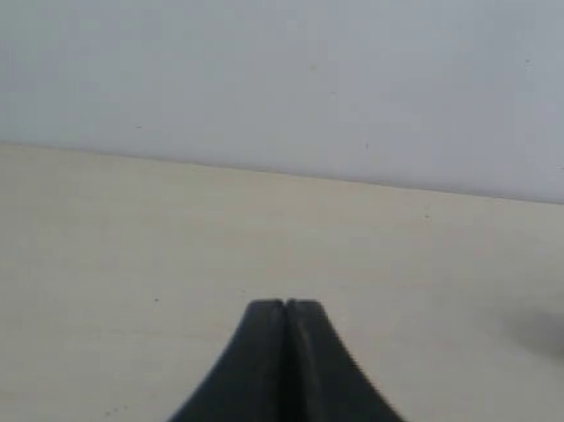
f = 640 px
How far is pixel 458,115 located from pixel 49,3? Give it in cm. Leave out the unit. 44.0
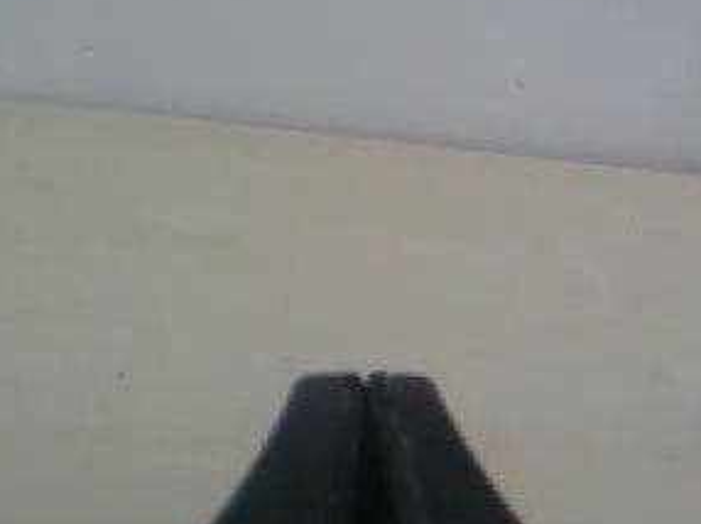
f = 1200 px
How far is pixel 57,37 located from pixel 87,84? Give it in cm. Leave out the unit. 3.2
